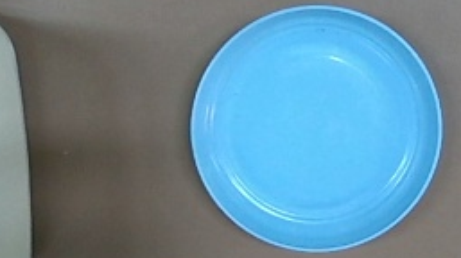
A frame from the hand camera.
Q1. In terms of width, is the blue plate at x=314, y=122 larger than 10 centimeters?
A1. yes

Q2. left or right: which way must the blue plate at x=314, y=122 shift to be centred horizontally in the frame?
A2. left

